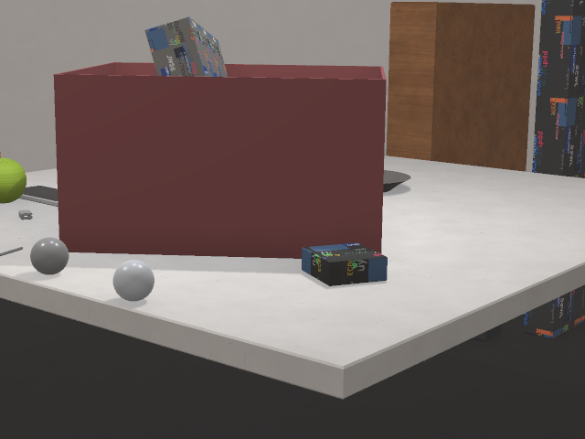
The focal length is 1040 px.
The range from the camera to the ball at (x=49, y=256) is 1.2 metres.
Taking the surface at (x=338, y=230) as the reference, the surface at (x=507, y=166) is farther away by 1.7 metres.
The camera sees the box at (x=344, y=263) at a depth of 1.2 metres.
Of the surface at (x=70, y=16) and the surface at (x=156, y=172), the more remote from the camera is the surface at (x=70, y=16).
The surface at (x=47, y=230) is at a depth of 1.4 metres.
The surface at (x=142, y=153) is at a depth of 1.3 metres.
